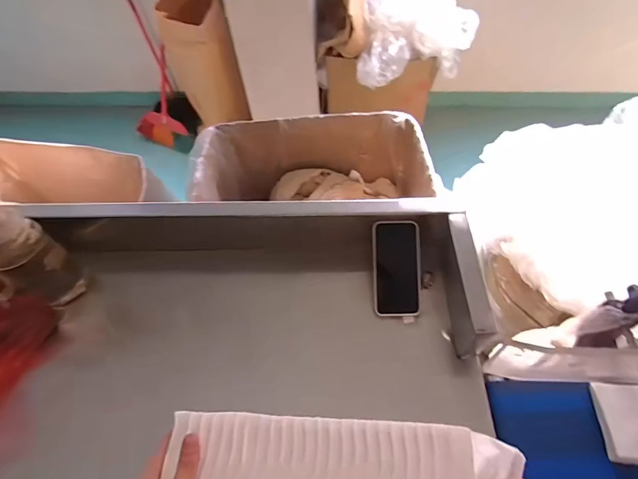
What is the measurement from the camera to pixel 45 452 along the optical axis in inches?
22.60

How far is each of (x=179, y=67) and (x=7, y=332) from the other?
158.9 cm

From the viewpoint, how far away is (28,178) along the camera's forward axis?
135.6cm

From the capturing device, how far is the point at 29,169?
133.8 cm

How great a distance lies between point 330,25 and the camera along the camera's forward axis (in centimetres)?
184.1

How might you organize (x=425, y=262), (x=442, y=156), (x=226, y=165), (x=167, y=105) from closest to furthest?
(x=425, y=262)
(x=226, y=165)
(x=167, y=105)
(x=442, y=156)

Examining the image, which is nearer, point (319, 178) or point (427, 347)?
point (427, 347)

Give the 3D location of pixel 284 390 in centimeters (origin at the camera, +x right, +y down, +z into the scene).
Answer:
(-4.8, 21.9, 56.3)

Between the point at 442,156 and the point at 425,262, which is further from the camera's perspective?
the point at 442,156

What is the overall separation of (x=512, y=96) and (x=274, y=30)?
57.67 inches

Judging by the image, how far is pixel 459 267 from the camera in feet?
1.771

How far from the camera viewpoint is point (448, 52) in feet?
5.214

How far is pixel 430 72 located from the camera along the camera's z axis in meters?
1.602

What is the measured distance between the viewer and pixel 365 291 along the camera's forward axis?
1.991ft

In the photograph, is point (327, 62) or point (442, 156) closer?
point (327, 62)

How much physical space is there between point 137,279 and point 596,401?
0.740 metres

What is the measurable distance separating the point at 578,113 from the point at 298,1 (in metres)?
1.354

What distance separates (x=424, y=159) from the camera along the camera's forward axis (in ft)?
3.019

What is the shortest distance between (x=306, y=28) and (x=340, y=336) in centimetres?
131.0

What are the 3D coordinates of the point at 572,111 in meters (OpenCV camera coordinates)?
(1.209, -0.608, 1.645)

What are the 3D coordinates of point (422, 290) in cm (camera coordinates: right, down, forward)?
(18.0, 8.7, 63.3)

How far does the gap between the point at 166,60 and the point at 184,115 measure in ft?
0.955

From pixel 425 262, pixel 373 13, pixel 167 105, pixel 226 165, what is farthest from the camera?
pixel 167 105
